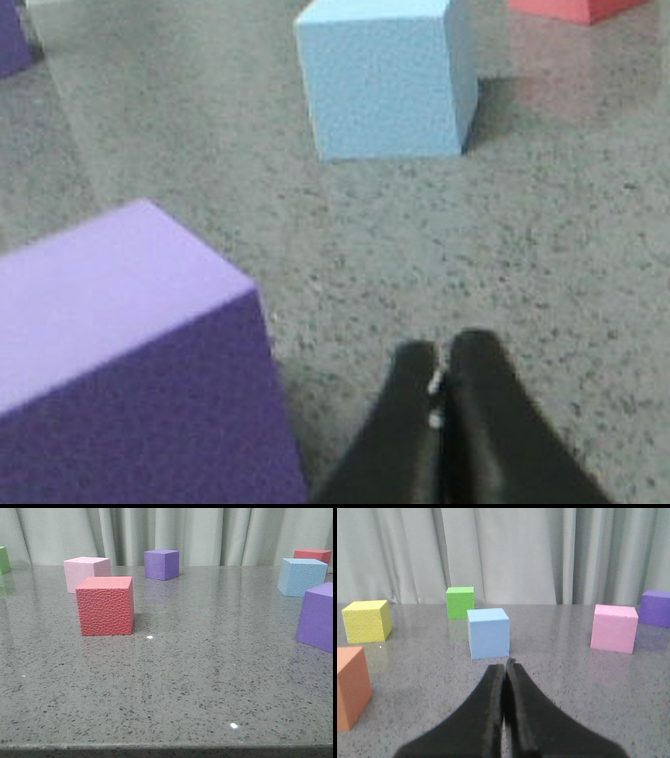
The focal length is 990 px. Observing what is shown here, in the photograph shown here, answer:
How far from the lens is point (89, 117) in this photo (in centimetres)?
49.4

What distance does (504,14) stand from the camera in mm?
533

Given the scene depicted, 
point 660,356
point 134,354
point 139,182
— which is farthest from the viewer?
point 139,182

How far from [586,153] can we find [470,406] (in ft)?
0.96

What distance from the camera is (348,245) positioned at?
0.34 meters

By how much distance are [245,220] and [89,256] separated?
138mm

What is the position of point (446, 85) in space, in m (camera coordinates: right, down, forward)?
(0.043, -0.064, 0.375)

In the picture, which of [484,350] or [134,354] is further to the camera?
[134,354]

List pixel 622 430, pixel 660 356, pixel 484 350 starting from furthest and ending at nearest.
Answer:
pixel 660 356 → pixel 622 430 → pixel 484 350

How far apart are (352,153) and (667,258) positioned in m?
0.15

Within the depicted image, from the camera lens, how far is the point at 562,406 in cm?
25.4

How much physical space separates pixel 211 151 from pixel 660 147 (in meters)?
0.19

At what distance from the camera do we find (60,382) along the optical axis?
0.20 metres

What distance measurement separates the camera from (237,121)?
0.46m

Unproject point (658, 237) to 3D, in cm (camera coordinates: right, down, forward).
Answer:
(10.5, -0.4, 31.3)

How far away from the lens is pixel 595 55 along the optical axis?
459 mm

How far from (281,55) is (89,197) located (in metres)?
0.16

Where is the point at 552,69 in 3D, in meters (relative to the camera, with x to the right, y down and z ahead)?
(0.102, -0.085, 0.453)

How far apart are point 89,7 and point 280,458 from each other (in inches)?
20.34

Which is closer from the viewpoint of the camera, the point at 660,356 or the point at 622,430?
the point at 622,430

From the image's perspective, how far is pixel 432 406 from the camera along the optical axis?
0.316 ft

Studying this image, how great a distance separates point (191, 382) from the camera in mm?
214

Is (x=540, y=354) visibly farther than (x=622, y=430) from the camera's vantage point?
Yes
